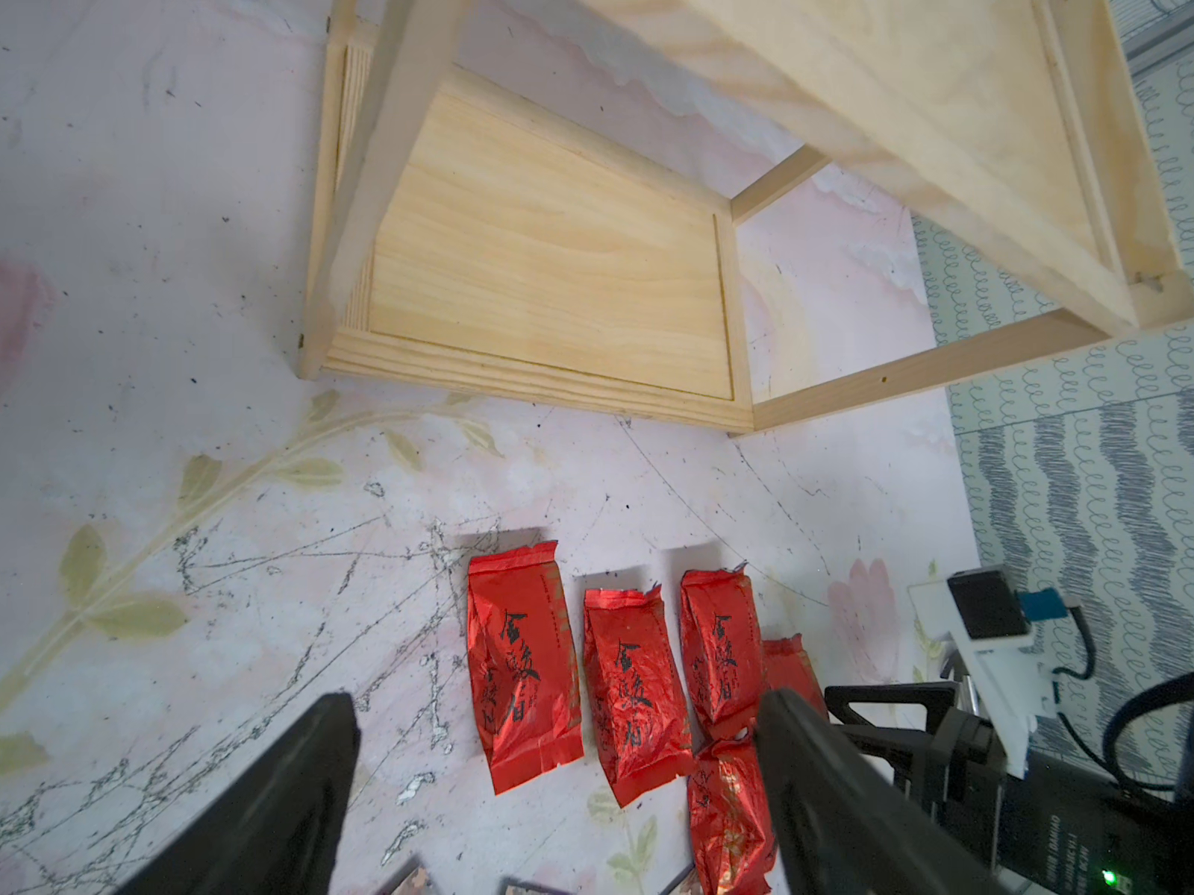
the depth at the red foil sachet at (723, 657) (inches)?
Around 12.3 inches
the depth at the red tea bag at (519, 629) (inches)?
Around 9.8 inches
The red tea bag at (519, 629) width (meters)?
Around 0.053 meters
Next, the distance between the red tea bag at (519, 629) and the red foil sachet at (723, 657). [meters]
Around 0.144 meters
